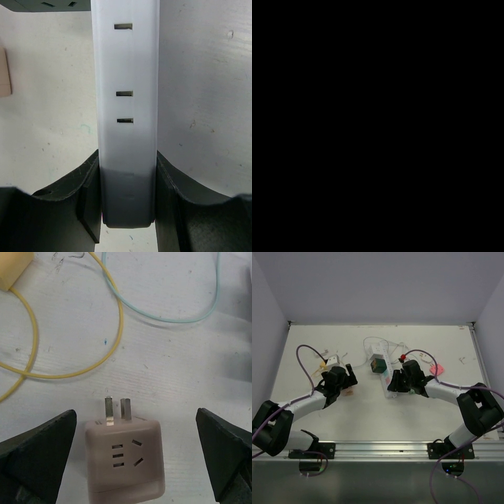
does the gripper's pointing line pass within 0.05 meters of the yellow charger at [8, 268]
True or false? false
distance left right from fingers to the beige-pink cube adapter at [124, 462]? 0.009 meters to the left
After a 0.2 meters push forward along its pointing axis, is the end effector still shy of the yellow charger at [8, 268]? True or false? false
